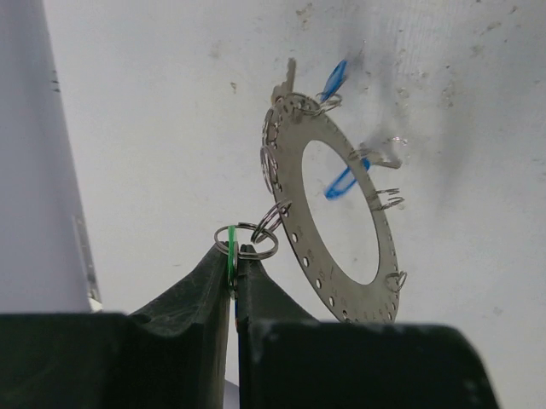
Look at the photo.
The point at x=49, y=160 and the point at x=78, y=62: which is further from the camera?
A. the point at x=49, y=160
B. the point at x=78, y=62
A.
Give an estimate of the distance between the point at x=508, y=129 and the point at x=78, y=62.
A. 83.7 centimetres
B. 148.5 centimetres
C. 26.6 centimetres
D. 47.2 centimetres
D.
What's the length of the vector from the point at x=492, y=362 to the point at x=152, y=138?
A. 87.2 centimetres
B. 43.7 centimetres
B.
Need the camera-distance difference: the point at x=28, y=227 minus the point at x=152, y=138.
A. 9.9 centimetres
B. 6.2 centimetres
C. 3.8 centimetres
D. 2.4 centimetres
A.
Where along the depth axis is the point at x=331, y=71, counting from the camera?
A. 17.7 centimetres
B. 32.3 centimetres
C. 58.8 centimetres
B.
